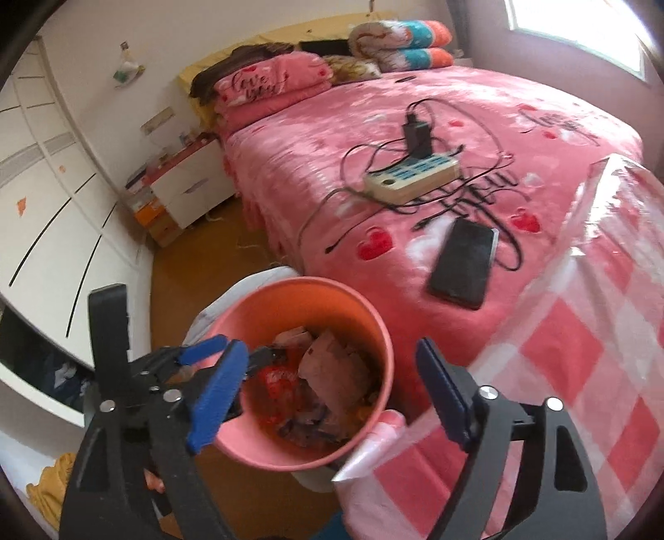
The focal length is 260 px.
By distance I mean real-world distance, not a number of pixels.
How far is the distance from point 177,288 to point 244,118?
97.7 centimetres

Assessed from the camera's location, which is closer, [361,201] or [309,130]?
[361,201]

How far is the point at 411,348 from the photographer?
253mm

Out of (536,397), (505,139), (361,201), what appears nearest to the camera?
(536,397)

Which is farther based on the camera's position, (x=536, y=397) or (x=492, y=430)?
(x=536, y=397)

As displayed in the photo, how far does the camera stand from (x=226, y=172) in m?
1.340

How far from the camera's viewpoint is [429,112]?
62.6 centimetres

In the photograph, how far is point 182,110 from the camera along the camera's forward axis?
1290 mm

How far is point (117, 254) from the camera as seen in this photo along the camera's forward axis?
1.101 meters

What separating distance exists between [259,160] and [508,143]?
0.708 meters

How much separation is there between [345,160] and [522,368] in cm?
52.3

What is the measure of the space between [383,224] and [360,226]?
3.5 cm

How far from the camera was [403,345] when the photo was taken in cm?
26.0

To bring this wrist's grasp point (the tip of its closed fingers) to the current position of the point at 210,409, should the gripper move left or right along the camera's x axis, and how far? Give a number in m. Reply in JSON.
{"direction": "left", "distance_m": 0.045}

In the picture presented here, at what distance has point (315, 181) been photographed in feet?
1.621

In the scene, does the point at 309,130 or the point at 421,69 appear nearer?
the point at 309,130

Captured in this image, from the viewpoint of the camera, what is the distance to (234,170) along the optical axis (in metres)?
1.042

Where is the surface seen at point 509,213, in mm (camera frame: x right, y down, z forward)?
(261, -92, 309)

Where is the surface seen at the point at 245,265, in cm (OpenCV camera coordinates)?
(-40.7, -4.5, 111.8)

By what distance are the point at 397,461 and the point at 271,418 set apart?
0.824ft

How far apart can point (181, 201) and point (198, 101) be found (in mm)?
644

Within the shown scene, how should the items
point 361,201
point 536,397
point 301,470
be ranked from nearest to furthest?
point 536,397
point 301,470
point 361,201

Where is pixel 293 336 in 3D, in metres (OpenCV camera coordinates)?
(-0.058, 0.085, 0.348)

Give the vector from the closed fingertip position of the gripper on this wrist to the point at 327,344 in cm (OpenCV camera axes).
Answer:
(-1.1, 5.5, 20.3)

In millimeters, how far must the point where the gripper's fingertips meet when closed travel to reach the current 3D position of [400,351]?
156

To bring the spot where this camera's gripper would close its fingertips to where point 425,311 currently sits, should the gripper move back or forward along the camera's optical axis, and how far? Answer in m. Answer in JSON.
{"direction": "forward", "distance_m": 0.125}

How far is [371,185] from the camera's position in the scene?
39.5 centimetres
